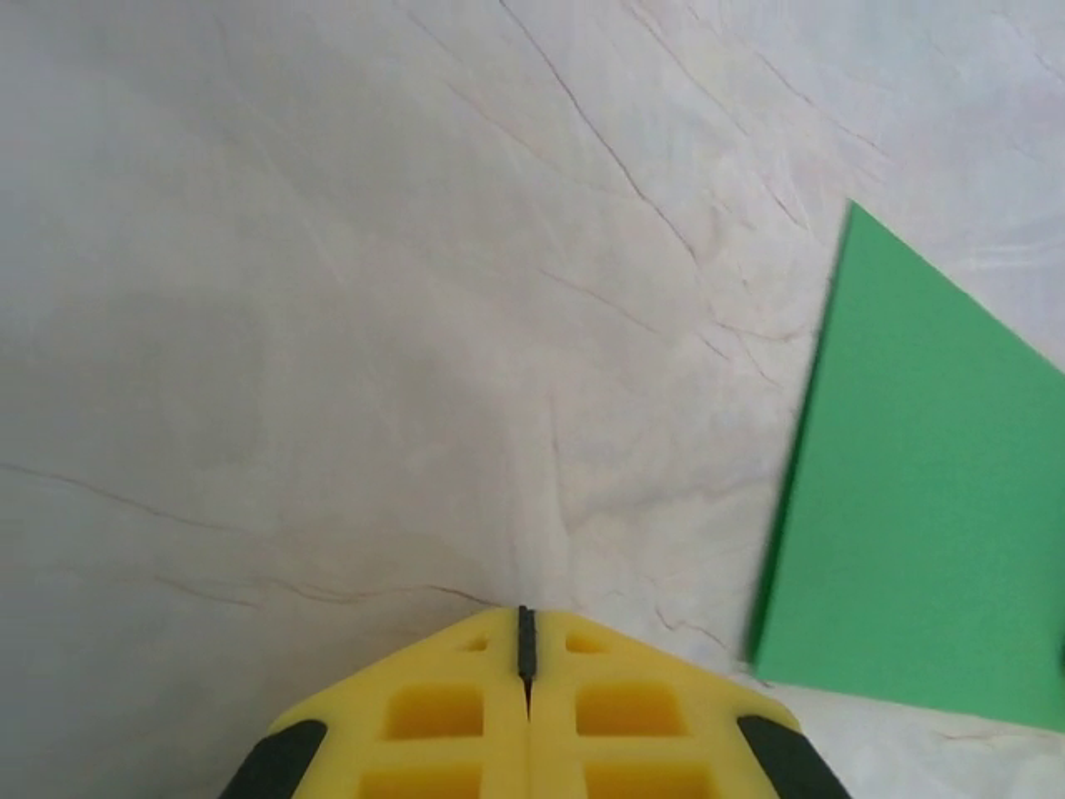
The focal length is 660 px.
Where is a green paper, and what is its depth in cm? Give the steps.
Pixel: (916, 575)
Edges: (903, 701), (973, 302)
Size in the image = √((973 − 903)² + (701 − 302)²) = 405 px
True size ≈ 9.8 cm
Depth = focal length × true size / size in the image = 660 × 9.8 / 405 = 16.0 cm
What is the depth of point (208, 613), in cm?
7.7
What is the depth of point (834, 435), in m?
0.135
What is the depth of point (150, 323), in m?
0.073
